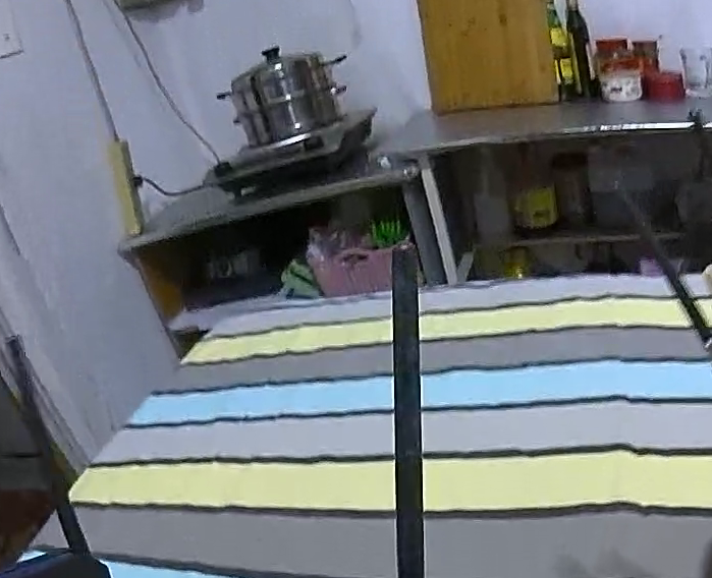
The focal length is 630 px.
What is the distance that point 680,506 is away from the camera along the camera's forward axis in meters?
0.292

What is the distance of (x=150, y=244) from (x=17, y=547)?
96.6cm

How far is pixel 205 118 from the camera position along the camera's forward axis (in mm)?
1800

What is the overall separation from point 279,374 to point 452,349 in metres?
0.156

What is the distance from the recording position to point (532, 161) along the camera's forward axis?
58.19 inches

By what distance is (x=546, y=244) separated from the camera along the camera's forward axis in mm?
1570

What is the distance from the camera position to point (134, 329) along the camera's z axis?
4.923 ft

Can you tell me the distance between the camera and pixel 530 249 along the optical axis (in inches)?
62.26

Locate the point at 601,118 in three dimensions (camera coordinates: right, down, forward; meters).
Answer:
(0.473, -0.365, 1.166)

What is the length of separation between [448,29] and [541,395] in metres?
1.299

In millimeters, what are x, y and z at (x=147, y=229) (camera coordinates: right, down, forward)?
(-504, -164, 1478)

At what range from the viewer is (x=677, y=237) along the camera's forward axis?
4.478ft

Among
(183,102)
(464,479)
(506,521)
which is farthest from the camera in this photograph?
(183,102)

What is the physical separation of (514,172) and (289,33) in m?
0.721

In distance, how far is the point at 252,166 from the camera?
1357 mm

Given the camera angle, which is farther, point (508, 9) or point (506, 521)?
point (508, 9)

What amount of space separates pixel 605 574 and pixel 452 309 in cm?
33.4

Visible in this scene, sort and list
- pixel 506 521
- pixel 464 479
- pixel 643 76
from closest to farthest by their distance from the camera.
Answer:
1. pixel 506 521
2. pixel 464 479
3. pixel 643 76

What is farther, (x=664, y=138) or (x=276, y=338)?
(x=664, y=138)

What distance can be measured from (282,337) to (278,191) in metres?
0.762

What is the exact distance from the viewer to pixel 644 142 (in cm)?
139.5

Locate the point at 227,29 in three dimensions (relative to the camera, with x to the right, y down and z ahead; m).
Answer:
(-0.365, -0.763, 1.670)

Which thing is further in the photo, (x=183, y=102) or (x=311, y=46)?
(x=183, y=102)
